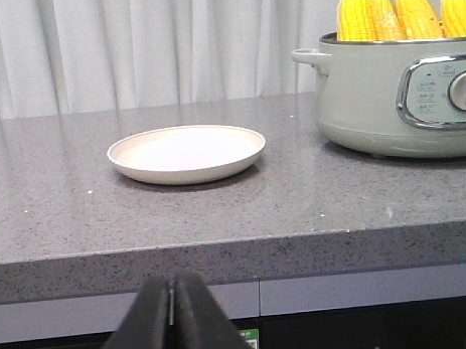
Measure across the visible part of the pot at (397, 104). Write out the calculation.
Physical size ≈ 12.1 cm
Edge pixels: (397, 41), (397, 155)
Size in pixels = 155 − 41 = 114 px
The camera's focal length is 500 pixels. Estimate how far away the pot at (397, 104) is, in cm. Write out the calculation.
Depth = focal length × physical size ÷ size in pixels = 500 × 12.1 ÷ 114 = 53.1 cm
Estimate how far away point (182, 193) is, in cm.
54.5
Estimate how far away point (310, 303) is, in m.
0.468
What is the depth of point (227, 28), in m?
1.000
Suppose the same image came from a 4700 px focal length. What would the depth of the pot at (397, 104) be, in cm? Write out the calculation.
Depth = focal length × physical size ÷ size in pixels = 4700 × 12.1 ÷ 114 = 498.9 cm
